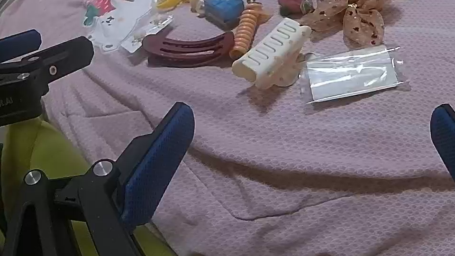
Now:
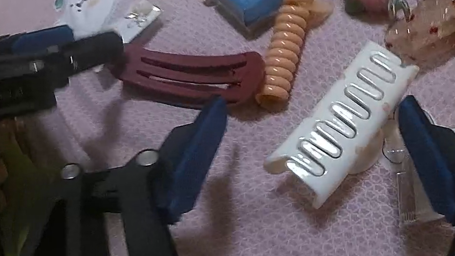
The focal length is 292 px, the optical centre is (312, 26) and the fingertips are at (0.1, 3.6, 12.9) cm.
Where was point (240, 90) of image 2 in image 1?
[221, 49]
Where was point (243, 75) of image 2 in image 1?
[223, 42]
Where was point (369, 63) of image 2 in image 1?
[283, 25]
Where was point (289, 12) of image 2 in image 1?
[247, 12]
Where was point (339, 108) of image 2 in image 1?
[267, 42]
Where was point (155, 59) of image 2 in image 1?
[171, 42]
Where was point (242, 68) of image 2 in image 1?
[222, 40]
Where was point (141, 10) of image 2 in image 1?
[159, 19]
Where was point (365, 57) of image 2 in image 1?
[282, 23]
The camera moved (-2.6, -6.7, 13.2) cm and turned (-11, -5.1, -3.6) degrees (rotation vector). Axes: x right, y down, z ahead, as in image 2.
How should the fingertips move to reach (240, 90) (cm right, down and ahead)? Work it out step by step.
In image 1: (221, 49)
Lens distortion: small
With the camera's turn undone = (221, 49) rotated by (11, 5.1, 3.6) degrees = (249, -12)
Parallax in y = -12 − 90 = -102 px
Pixels from centre = -12 − 26 = -38 px
Depth = (focal length × move down − pixels from centre × move ahead) ÷ parallax = (292 × (-6.7) − (-38) × 13.2) ÷ (-102) = (-1956.4 − (-501.6)) ÷ (-102) = -1454.8 ÷ (-102) = 14.3 cm
Right of the camera ≈ -3.7 cm
Down from the camera ≈ 3.3 cm
From the fingertips = (right, down, depth) − fingertips = (-3.7, 3.3, 14.3) − (0.1, 3.6, 12.9) = (-3.8, -0.3, 1.4) cm
Would closing now pinch that exact spot? maybe
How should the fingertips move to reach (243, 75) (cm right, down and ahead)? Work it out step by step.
In image 1: (223, 42)
Lens distortion: small
With the camera's turn undone = (223, 42) rotated by (11, 5.1, 3.6) degrees = (251, -19)
Parallax in y = -19 − 75 = -94 px
Pixels from centre = -19 − 26 = -45 px
Depth = (focal length × move down − pixels from centre × move ahead) ÷ parallax = (292 × (-6.7) − (-45) × 13.2) ÷ (-94) = (-1956.4 − (-594)) ÷ (-94) = -1362.4 ÷ (-94) = 14.5 cm
Right of the camera ≈ -3.5 cm
Down from the camera ≈ 2.6 cm
From the fingertips = (right, down, depth) − fingertips = (-3.5, 2.6, 14.5) − (0.1, 3.6, 12.9) = (-3.6, -1.0, 1.6) cm
Would closing now pinch that exact spot? no
